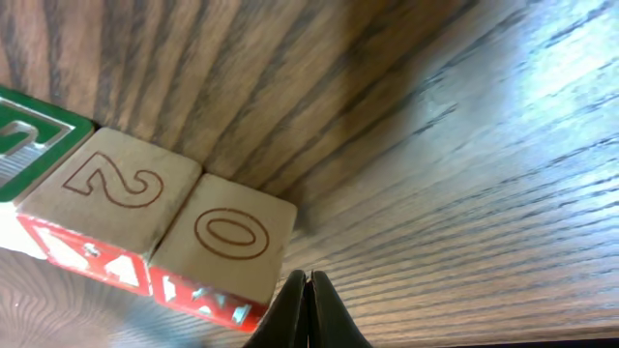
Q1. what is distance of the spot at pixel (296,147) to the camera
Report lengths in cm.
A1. 7.7

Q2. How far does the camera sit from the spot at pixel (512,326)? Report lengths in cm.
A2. 11.9

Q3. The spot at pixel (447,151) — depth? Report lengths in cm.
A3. 6.8

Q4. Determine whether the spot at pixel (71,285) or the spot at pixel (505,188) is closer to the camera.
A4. spot at pixel (505,188)

